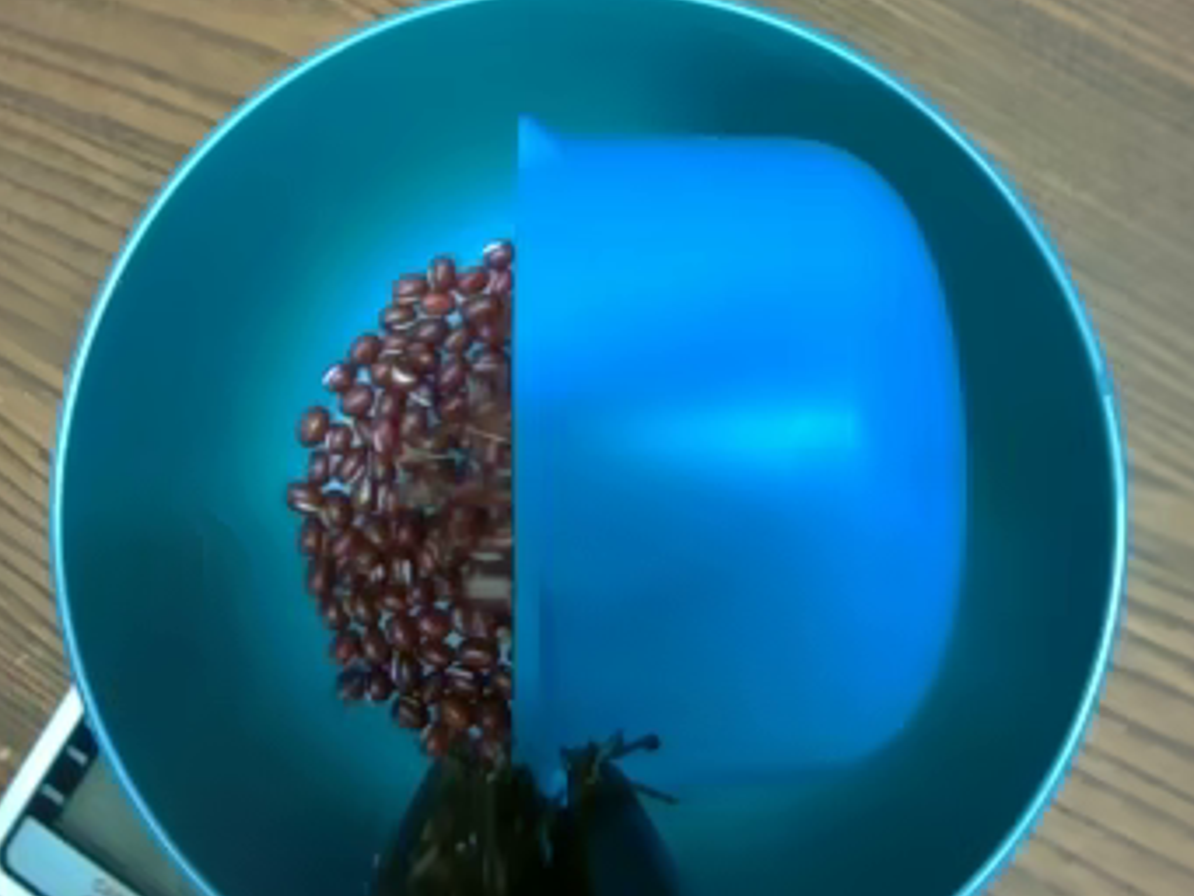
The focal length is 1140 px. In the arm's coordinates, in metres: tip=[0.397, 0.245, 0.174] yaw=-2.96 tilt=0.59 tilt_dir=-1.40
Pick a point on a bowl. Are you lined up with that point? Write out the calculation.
Bowl: pixel (344, 180)
Where the gripper would land: (555, 664)
Error right in the picture ≈ -0.040 m
Error up in the picture ≈ 0.093 m
Picture right, in the arm's axes = (cos(yaw), sin(yaw)) = (cos(-2.96), sin(-2.96)) = (-0.984, -0.181)
Picture up, in the arm's axes = (-sin(yaw), cos(yaw)) = (0.181, -0.984)
Move = error right · picture right + error up · picture up = -0.040 · (-0.984, -0.181) + 0.093 · (0.181, -0.984) = (0.056, -0.084) m
Target = tip + move = (0.397, 0.245) + (0.056, -0.084) = (0.453, 0.161) m
Distance to move = √(0.056² + (-0.084)²) = 0.101 m
Lined up (within 0.02 m)? 0.101 ≥ 0.02, so no
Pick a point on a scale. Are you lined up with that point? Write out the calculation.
Scale: pixel (71, 862)
Where the gripper would land: (555, 664)
Error right in the picture ≈ -0.108 m
Error up in the picture ≈ -0.043 m
Picture right, in the arm's axes = (cos(yaw), sin(yaw)) = (cos(-2.96), sin(-2.96)) = (-0.984, -0.181)
Picture up, in the arm's axes = (-sin(yaw), cos(yaw)) = (0.181, -0.984)
Move = error right · picture right + error up · picture up = -0.108 · (-0.984, -0.181) + (-0.043) · (0.181, -0.984) = (0.098, 0.062) m
Target = tip + move = (0.397, 0.245) + (0.098, 0.062) = (0.495, 0.307) m
Distance to move = √(0.098² + 0.062²) = 0.116 m
Lined up (within 0.02 m)? 0.116 ≥ 0.02, so no
